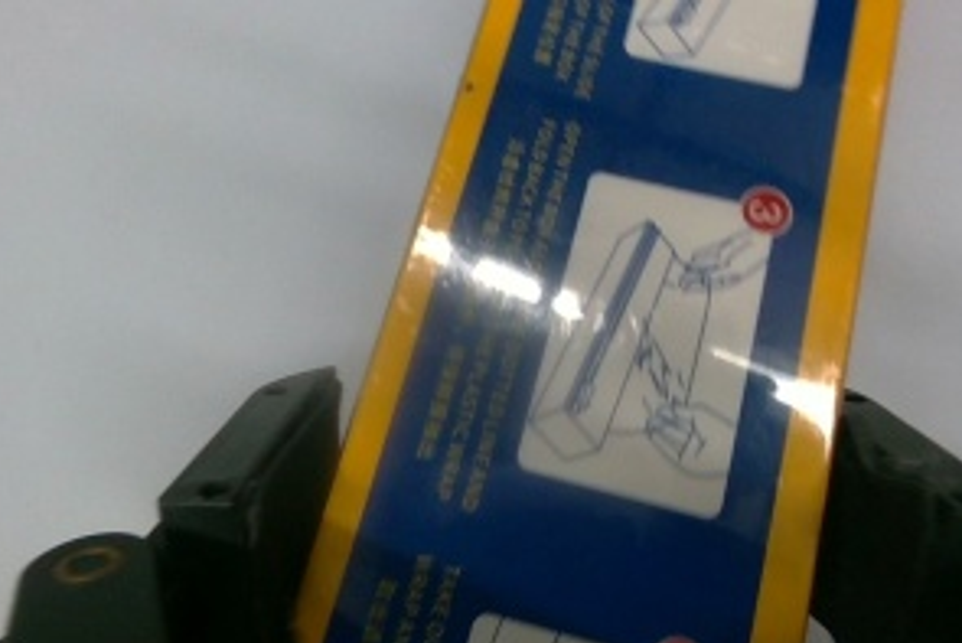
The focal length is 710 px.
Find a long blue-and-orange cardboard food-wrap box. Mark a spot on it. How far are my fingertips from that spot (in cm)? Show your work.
Where the fingertips would meet: pixel (537, 432), depth: about 11.2 cm
Long blue-and-orange cardboard food-wrap box: pixel (552, 615), depth: about 7.5 cm
Ahead = object depth - fingertip depth = 7.5 - 11.2 = -3.7 cm
Right of the fingertips: about -0.1 cm
Down from the fingertips: about 1.7 cm
Straight-line distance = sqrt(ahead^2 + right^2 + down^2) = sqrt((-3.7)^2 + (-0.1)^2 + 1.7^2) = 4.1 cm
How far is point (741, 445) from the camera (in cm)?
7.7
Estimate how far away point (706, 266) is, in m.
0.079
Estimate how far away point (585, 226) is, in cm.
8.2
